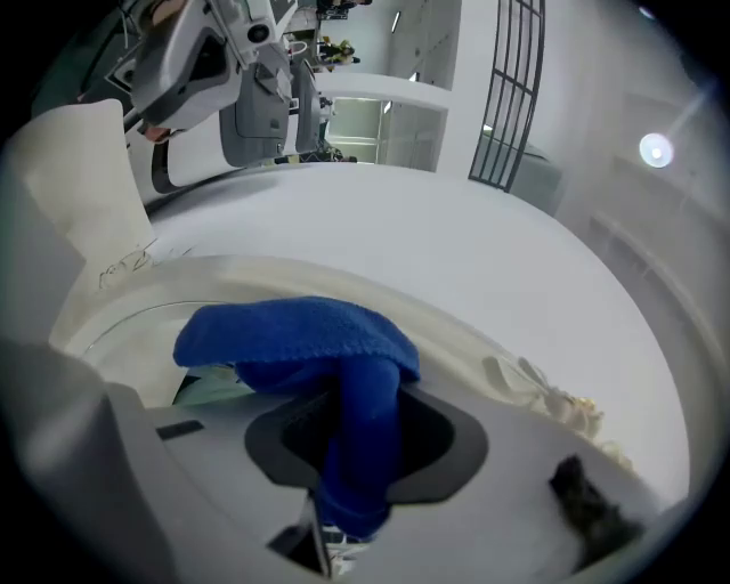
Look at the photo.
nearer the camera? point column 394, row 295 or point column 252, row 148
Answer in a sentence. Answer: In the depth comparison of point column 394, row 295 and point column 252, row 148, the closer one is point column 394, row 295.
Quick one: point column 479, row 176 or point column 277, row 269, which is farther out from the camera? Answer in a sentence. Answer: Out of point column 277, row 269 and point column 479, row 176, the one further from the camera is point column 479, row 176.
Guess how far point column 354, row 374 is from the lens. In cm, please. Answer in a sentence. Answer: Point column 354, row 374 lies at roughly 7.8 centimetres from the camera.
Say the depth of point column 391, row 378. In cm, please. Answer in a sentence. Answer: Measured from the camera, point column 391, row 378 is 8.1 centimetres away.
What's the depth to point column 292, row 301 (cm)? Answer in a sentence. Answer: The depth of point column 292, row 301 is 10.0 centimetres.
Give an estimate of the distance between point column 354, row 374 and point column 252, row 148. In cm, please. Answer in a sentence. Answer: The actual distance between point column 354, row 374 and point column 252, row 148 is close to 73.9 centimetres.
